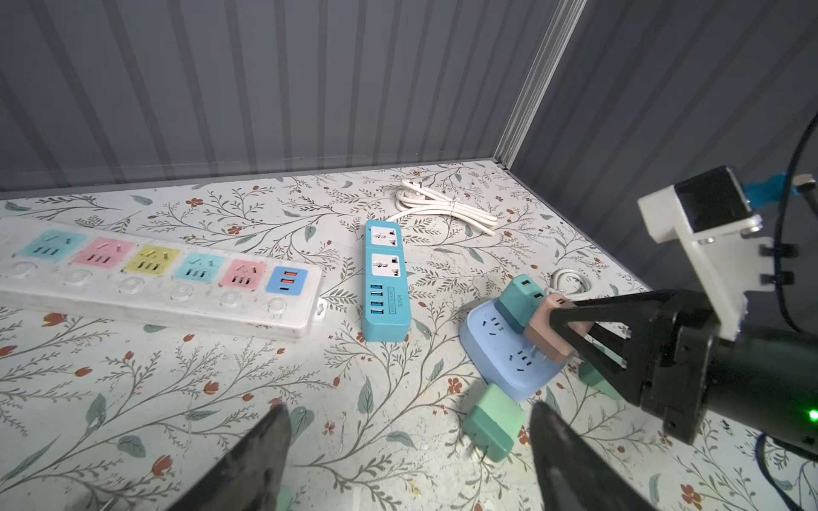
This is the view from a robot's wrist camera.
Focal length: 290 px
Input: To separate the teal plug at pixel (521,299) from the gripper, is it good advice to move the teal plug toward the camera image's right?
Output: yes
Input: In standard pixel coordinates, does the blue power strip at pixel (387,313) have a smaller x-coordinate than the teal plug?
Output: yes
